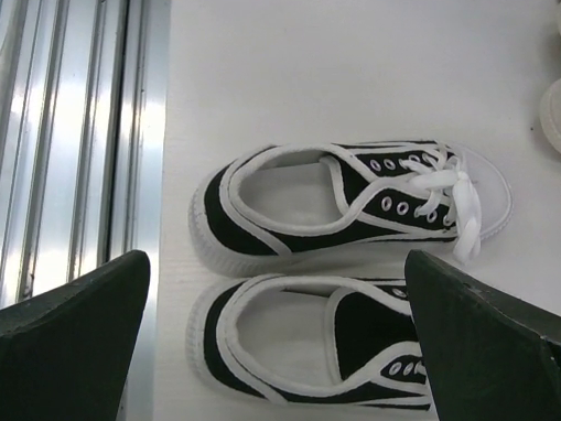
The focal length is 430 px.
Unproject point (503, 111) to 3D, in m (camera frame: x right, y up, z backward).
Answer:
(0.209, 0.093, -0.400)

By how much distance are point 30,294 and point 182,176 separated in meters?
0.130

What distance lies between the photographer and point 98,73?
1.120 ft

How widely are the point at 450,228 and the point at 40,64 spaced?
12.98 inches

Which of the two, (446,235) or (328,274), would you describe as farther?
(328,274)

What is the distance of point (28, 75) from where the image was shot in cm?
32.9

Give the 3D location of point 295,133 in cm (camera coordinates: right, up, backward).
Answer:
(1.3, 6.3, -35.6)

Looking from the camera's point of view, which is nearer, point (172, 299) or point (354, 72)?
point (172, 299)

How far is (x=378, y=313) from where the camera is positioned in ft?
0.844

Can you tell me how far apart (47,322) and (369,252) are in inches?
10.73

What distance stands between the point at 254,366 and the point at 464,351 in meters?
0.141

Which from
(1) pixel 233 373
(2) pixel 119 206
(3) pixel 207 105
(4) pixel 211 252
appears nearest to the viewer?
(1) pixel 233 373

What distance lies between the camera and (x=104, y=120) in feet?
1.090

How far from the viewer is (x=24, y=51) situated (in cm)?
33.4

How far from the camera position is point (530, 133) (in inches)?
15.69

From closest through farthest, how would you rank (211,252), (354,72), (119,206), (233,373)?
(233,373)
(211,252)
(119,206)
(354,72)

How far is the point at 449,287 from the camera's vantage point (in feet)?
0.370

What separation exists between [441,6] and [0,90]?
0.400 m

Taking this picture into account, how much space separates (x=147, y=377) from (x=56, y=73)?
0.238 metres

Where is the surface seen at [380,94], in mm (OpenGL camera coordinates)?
(89, 103, -381)

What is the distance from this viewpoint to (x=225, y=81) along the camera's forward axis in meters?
0.358

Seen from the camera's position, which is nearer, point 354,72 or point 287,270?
point 287,270

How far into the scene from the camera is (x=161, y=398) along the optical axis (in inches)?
11.18
